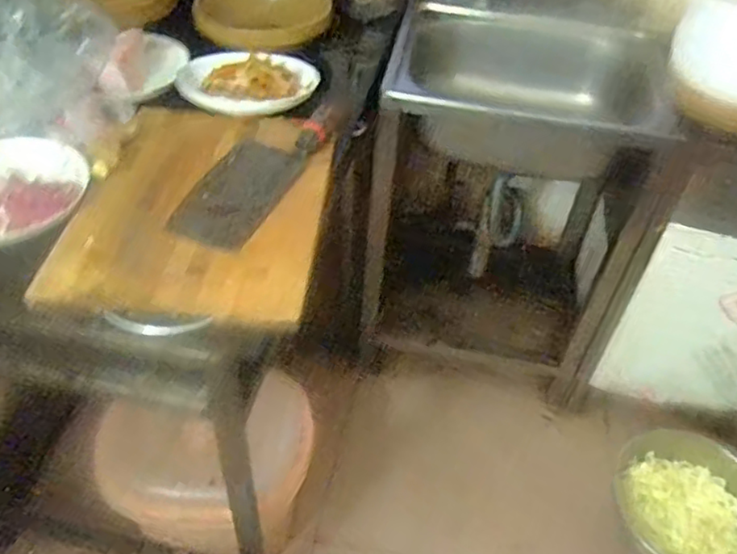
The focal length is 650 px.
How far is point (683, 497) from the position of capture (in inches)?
55.20

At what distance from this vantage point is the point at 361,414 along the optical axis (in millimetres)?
1440

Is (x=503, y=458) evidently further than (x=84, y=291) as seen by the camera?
Yes

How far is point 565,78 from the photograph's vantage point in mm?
1387

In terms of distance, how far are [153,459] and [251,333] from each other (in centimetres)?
54.6

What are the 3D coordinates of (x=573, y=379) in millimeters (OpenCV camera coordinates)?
(508, 253, 1606)

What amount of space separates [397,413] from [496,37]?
33.23 inches

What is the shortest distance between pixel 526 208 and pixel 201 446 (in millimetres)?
999

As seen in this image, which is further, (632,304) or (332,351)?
(332,351)

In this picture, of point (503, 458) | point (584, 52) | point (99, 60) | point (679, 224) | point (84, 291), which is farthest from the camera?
point (503, 458)

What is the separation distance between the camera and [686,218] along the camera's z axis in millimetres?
1173

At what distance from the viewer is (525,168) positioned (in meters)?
1.201

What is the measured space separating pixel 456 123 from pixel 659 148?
34.5cm

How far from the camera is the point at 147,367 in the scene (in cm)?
71.3

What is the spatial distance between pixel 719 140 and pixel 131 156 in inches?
36.01

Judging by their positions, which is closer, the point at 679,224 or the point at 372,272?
the point at 679,224

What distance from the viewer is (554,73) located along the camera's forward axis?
138.8 centimetres

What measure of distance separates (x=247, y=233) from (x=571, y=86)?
36.83 inches

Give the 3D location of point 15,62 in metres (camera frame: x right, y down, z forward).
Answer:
(-0.439, -0.267, 0.808)

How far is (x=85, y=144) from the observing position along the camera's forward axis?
830 millimetres

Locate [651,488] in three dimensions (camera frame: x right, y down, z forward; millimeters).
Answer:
(615, 459, 1411)

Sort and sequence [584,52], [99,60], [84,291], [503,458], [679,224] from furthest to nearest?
[503,458]
[584,52]
[679,224]
[99,60]
[84,291]

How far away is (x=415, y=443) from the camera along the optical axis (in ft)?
4.795
